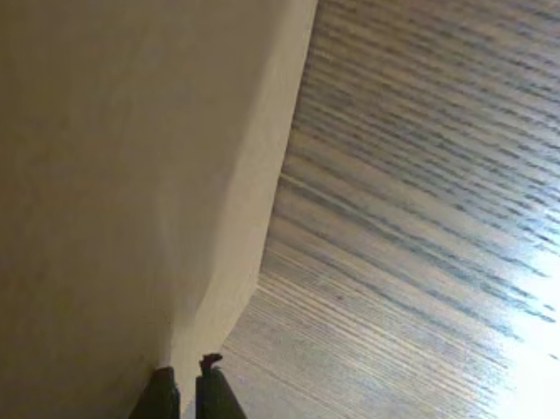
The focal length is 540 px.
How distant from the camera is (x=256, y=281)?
163 mm

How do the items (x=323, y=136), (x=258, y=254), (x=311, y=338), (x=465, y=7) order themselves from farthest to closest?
(x=311, y=338) → (x=258, y=254) → (x=323, y=136) → (x=465, y=7)

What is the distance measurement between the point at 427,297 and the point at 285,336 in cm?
5.4

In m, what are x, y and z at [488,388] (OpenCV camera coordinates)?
(0.054, 0.047, 0.153)

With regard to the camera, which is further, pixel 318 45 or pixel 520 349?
pixel 520 349

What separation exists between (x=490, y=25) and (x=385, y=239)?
0.180 ft

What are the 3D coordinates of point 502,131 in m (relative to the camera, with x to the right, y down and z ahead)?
(0.039, -0.014, 0.105)

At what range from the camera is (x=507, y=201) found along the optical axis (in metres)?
0.114

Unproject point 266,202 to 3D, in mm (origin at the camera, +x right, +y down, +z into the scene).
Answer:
(-4, -2, 134)

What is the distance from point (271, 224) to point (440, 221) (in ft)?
0.139

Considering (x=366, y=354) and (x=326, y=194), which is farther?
(x=366, y=354)

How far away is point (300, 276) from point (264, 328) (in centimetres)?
3.4

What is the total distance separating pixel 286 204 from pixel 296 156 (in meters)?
0.016

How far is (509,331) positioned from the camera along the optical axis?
137 millimetres

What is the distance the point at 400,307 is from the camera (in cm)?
14.7

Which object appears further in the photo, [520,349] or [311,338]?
[311,338]

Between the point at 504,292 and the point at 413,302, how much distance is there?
0.071ft

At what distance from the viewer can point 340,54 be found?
0.106 meters

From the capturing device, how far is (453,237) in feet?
0.410

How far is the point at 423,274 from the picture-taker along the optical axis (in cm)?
13.6

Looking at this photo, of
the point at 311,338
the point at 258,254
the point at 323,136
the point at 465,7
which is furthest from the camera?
the point at 311,338

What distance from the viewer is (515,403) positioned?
15.3 centimetres

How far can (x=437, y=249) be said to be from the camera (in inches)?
5.07
